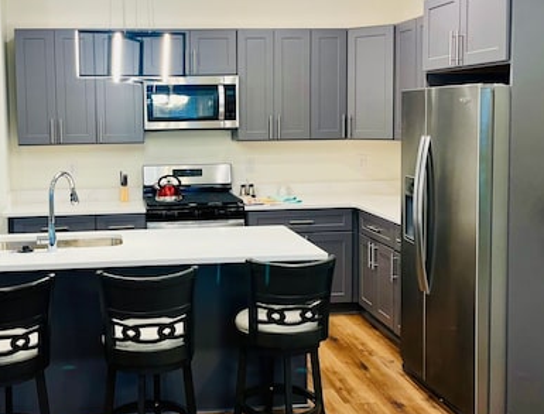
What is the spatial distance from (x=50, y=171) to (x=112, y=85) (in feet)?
3.07

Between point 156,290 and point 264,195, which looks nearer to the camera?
point 156,290

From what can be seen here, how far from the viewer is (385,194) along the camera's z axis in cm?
566

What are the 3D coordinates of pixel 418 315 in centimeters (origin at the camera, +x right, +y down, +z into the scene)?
(83, 61, 382)

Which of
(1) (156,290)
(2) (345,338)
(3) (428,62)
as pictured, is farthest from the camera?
(2) (345,338)

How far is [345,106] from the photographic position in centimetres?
536

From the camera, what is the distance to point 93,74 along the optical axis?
4.79m

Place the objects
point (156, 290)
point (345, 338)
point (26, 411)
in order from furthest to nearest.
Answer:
point (345, 338) > point (26, 411) > point (156, 290)

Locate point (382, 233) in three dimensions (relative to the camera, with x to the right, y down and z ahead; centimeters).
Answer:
(77, 18, 467)

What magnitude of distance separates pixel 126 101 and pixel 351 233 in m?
2.05

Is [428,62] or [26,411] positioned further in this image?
[428,62]

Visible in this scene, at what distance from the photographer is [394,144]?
18.9 feet

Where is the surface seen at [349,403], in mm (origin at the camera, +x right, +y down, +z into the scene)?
(418, 1075, 3678)

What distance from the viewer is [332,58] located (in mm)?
5305

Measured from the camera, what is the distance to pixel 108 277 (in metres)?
2.68

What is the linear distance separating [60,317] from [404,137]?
2.18m

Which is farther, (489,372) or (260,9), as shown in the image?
(260,9)

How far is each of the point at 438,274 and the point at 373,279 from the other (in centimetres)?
133

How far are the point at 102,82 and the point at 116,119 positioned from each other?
12.2 inches

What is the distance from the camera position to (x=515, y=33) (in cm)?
314

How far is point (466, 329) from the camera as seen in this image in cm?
336

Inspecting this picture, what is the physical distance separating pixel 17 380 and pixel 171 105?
2887 millimetres

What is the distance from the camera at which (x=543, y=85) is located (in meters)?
3.19
